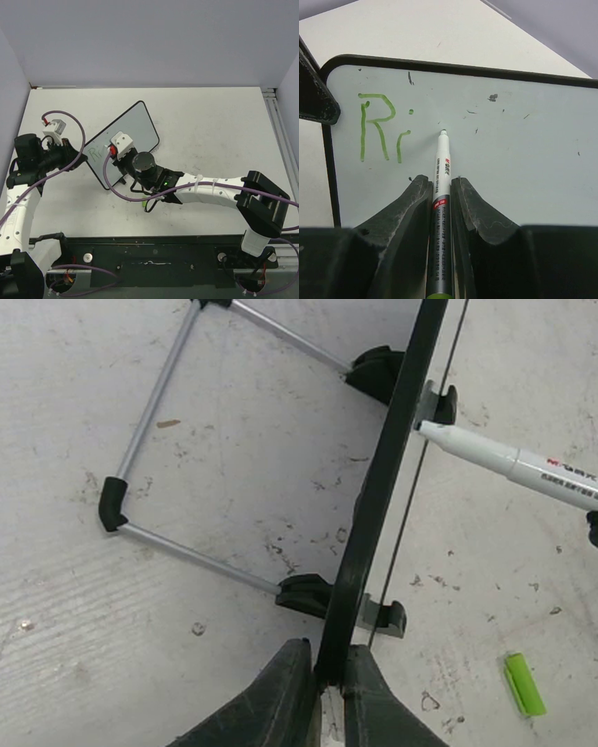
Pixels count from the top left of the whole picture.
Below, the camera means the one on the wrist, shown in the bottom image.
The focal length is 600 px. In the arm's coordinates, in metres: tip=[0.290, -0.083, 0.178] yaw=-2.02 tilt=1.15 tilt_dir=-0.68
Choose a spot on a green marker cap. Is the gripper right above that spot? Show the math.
Green marker cap: at (522, 685)
Spot straight below the gripper: (188, 684)
Offset right in the picture ≈ 0.207 m
Offset up in the picture ≈ 0.006 m
Picture right, in the arm's axes = (cos(yaw), sin(yaw)) = (cos(-2.02), sin(-2.02)) = (-0.434, -0.901)
Picture up, in the arm's axes = (-sin(yaw), cos(yaw)) = (0.901, -0.434)
Move = offset right * picture right + offset up * picture up = 0.207 * (-0.434, -0.901) + 0.006 * (0.901, -0.434) = (-0.084, -0.189) m
New position = tip + move = (0.290, -0.083) + (-0.084, -0.189) = (0.206, -0.272) m
Distance to move = sqrt((-0.084)^2 + (-0.189)^2) = 0.207 m
Lined up (within 0.02 m)? 0.207 >= 0.02, so no
